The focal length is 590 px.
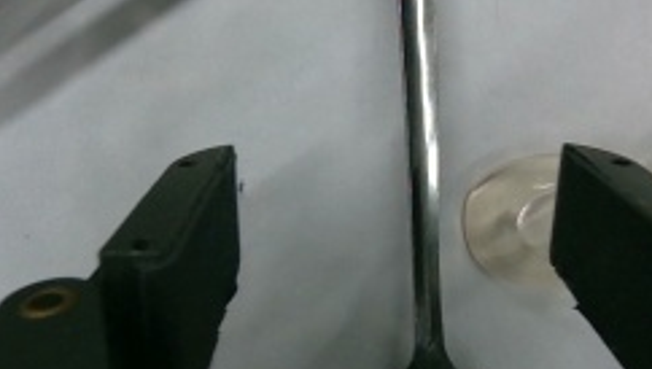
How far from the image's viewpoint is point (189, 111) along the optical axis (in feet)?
0.41

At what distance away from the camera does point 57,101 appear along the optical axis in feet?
0.41

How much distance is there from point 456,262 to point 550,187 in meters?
0.03

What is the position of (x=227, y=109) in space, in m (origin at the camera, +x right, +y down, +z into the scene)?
(-0.021, -0.016, 0.124)

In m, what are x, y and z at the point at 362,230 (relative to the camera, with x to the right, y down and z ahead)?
(0.008, 0.009, 0.123)

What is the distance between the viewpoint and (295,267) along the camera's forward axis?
124 millimetres

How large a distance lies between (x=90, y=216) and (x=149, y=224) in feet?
0.19

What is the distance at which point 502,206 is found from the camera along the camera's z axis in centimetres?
12.3

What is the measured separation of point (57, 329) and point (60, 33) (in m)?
0.08

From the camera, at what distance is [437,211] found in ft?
0.40

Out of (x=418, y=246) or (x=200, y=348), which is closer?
(x=200, y=348)

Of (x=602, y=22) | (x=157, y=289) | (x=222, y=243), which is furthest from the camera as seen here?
(x=602, y=22)

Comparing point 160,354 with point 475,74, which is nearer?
point 160,354

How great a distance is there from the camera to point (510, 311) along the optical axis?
0.403 feet

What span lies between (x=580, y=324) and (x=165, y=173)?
3.57 inches

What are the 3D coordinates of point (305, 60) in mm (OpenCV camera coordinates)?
(-4, -26, 123)

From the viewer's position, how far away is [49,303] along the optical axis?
65 mm

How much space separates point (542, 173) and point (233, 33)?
0.237 ft

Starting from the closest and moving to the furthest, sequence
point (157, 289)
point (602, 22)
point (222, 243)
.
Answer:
point (157, 289)
point (222, 243)
point (602, 22)

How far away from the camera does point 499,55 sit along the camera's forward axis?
0.401 feet

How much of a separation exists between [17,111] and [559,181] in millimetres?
108

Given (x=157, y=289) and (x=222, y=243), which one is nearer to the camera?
(x=157, y=289)

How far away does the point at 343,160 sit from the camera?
12.3 centimetres
